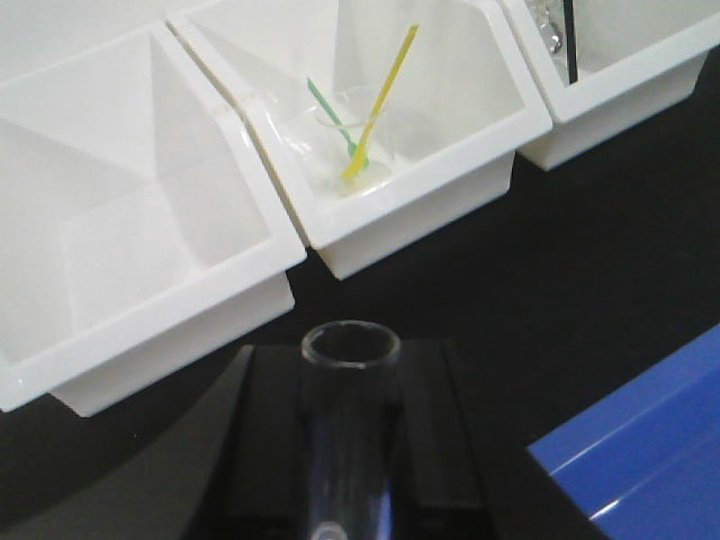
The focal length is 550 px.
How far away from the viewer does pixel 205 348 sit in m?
0.315

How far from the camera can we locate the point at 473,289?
316 mm

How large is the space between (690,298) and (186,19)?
1.215ft

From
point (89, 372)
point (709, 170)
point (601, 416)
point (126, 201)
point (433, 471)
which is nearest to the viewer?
point (433, 471)

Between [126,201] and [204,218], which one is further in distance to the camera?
[126,201]

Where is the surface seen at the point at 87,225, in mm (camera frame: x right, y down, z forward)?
(-199, -18, 427)

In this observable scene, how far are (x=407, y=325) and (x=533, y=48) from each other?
0.567ft

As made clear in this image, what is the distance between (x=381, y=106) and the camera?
340 millimetres

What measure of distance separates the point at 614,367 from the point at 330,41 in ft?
1.086

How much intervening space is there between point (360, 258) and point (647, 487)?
0.182 m

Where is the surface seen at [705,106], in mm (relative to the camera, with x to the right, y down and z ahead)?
(254, -101, 394)

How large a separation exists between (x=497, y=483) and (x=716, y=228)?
12.19 inches

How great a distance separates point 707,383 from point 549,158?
0.604 ft

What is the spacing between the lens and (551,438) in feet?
0.700

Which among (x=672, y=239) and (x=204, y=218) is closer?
(x=672, y=239)

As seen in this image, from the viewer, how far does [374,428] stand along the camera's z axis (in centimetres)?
9.2

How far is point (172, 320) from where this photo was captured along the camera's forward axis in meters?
0.266

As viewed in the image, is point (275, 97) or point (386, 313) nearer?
point (386, 313)

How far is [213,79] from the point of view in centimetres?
34.8

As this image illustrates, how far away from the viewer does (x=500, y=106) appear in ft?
1.063

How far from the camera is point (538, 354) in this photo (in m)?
0.276

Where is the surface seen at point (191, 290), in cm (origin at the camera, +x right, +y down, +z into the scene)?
(-7.5, 2.0, 26.8)

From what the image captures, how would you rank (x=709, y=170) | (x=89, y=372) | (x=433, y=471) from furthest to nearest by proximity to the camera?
1. (x=709, y=170)
2. (x=89, y=372)
3. (x=433, y=471)
